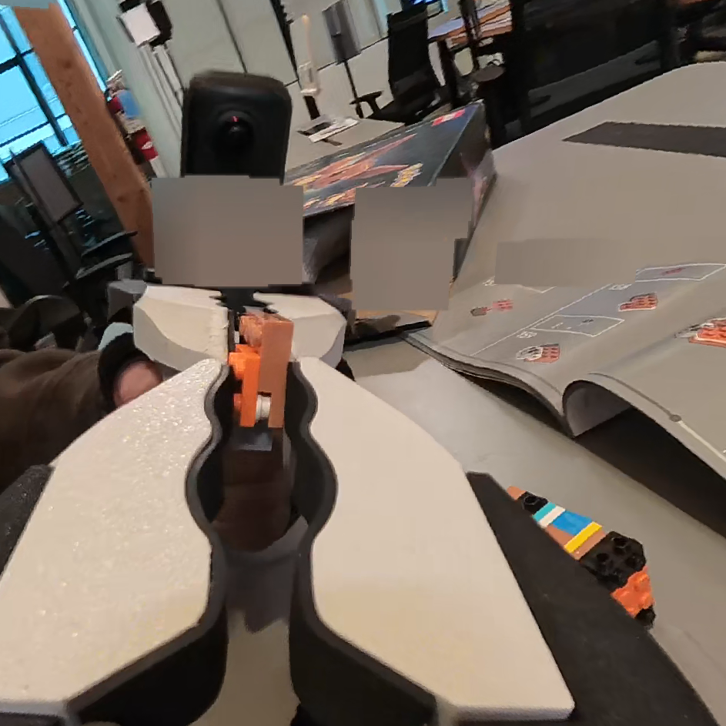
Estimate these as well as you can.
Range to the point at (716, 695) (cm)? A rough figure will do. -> Roughly 19 centimetres
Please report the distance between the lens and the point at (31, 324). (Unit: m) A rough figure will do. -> Roughly 0.50 metres
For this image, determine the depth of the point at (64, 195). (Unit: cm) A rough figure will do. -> Roughly 256 centimetres
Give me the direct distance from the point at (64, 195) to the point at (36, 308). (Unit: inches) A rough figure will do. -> Roughly 94 inches
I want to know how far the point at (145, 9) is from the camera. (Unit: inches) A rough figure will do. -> Roughly 184 inches
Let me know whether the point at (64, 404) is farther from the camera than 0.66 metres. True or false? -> False
